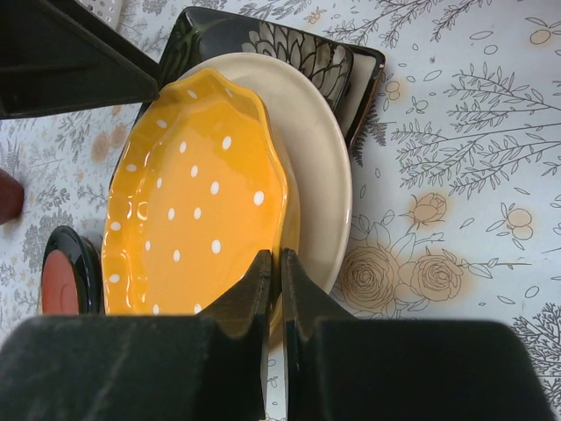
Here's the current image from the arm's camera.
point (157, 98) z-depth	21.2 cm
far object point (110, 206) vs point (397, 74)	point (110, 206)
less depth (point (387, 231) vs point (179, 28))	point (387, 231)
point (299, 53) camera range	23.3 cm
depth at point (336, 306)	8.7 cm
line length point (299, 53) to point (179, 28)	13.2 cm
